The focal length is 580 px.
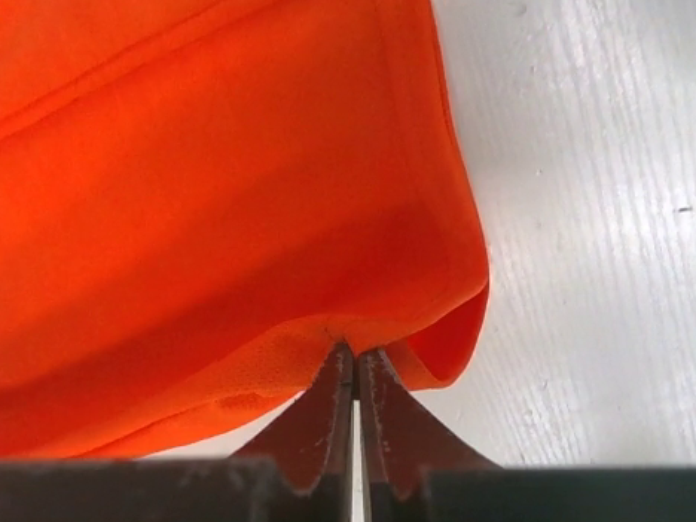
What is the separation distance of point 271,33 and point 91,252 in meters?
0.121

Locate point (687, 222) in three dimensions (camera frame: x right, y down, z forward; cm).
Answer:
(11.3, -1.3, 19.0)

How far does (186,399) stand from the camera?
23.8cm

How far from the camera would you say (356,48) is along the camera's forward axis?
7.55 inches

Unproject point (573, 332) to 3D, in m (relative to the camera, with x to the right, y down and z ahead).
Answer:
(0.084, 0.027, 0.215)

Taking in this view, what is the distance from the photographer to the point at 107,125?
0.222 metres

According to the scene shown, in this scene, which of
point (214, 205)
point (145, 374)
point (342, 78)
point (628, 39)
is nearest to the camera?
point (628, 39)

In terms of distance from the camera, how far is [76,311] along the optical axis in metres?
0.261

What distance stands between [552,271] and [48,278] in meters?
0.212

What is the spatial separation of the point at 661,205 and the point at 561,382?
0.077 meters

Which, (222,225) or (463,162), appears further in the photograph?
(222,225)

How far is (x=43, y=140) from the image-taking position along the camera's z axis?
23.0cm

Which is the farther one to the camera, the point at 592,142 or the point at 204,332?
the point at 204,332

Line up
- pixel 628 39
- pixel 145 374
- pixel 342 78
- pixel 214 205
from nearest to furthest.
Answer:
pixel 628 39 < pixel 342 78 < pixel 214 205 < pixel 145 374

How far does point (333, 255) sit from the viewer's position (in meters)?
0.222

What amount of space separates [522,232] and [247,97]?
0.107 m

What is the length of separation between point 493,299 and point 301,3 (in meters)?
0.122

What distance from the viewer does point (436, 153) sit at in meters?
0.198

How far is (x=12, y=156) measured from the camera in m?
0.237

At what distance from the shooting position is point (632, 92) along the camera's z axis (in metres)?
0.179

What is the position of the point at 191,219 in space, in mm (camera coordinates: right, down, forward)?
(-62, -16, 230)
